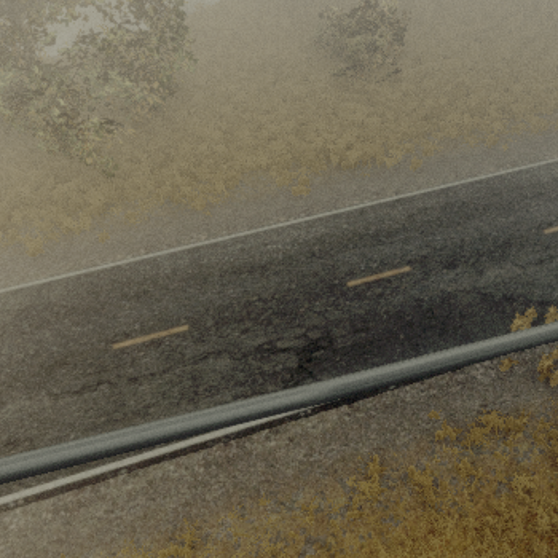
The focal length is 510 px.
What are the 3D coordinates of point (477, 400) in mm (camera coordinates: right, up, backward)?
(5504, -3392, -13600)

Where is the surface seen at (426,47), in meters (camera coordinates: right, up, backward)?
(7.96, 12.29, -27.59)

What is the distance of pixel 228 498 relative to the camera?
1229cm

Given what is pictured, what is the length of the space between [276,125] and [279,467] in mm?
16092

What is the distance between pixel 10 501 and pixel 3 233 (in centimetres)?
1052

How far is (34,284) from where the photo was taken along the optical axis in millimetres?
17363

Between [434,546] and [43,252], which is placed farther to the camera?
[43,252]

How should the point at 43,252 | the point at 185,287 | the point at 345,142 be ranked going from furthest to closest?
the point at 345,142, the point at 43,252, the point at 185,287

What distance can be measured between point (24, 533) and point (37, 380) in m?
4.13

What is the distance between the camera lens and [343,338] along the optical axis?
1499 cm

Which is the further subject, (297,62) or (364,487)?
(297,62)

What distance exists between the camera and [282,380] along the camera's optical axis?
14.2 metres

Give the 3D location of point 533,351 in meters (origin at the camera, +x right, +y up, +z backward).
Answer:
(7.53, -2.17, -14.53)

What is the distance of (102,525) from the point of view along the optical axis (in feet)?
39.6

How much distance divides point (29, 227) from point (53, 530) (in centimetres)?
1140

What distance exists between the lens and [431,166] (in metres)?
20.8

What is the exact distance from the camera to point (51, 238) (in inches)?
750

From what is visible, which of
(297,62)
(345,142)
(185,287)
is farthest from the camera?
(297,62)

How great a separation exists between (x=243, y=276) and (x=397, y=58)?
16.9 meters

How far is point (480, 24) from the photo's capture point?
28.7 m

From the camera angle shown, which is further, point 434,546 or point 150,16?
point 150,16

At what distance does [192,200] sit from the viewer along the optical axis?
65.9ft

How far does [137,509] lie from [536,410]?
419 inches
